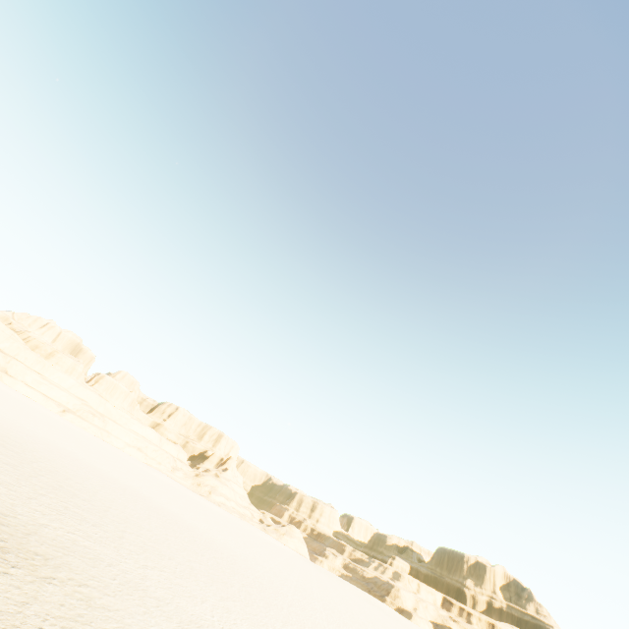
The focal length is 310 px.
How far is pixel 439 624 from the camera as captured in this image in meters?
66.6

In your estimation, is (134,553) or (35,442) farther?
(35,442)

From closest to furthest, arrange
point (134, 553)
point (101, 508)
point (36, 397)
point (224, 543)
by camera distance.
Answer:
point (134, 553), point (101, 508), point (224, 543), point (36, 397)

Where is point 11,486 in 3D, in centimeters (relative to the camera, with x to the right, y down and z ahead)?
(-1104, 625, 1145)

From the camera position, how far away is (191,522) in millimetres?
28922

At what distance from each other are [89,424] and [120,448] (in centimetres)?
1039

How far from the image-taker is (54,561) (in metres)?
7.97

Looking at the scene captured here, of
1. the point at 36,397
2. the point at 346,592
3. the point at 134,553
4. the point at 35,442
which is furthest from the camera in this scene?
the point at 36,397

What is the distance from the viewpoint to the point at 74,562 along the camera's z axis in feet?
27.9

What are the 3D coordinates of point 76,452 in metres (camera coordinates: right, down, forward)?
(-23.01, 13.33, 30.36)

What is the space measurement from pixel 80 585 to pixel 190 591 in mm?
5374

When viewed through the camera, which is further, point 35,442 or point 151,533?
point 35,442

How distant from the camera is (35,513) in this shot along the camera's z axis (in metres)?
10.3

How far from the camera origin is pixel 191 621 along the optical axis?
909cm

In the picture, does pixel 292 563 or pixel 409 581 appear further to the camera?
pixel 409 581

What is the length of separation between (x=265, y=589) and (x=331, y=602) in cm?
1625

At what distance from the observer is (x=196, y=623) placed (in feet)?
30.0

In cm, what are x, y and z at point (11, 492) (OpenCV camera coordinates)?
(-1042, 613, 1080)

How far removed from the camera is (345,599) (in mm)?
41844

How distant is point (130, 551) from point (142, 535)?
12.6 feet

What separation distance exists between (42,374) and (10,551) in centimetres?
8990

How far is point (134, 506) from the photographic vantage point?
2078cm

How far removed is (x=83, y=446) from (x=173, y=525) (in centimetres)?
2552
